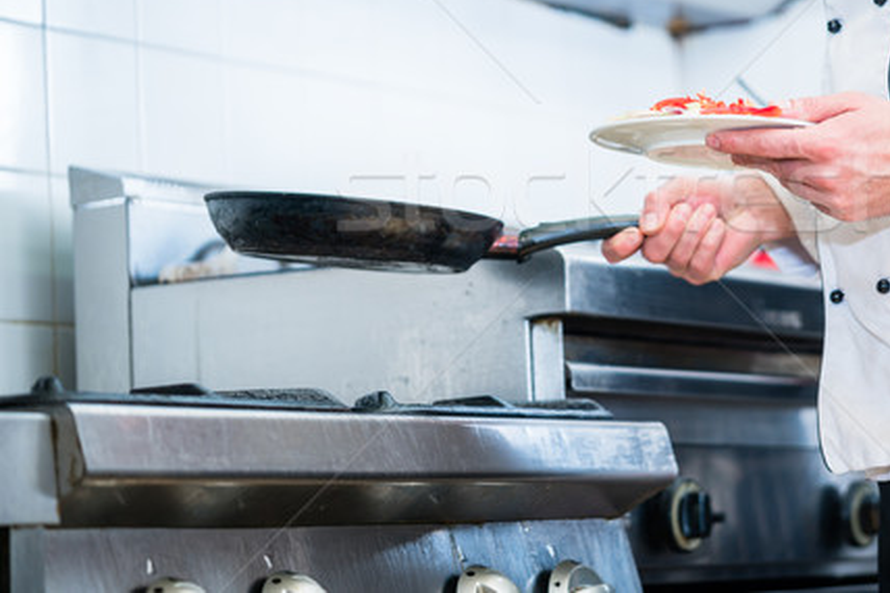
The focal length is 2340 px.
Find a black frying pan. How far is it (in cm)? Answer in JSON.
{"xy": [379, 229], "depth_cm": 196.4}
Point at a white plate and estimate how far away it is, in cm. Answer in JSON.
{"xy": [681, 136], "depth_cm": 195.7}
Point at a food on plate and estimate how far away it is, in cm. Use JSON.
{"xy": [710, 107], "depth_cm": 195.1}
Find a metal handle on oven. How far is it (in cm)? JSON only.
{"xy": [687, 383], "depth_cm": 236.9}
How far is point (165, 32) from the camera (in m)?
2.609
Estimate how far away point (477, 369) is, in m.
2.197
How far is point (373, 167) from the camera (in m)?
2.842
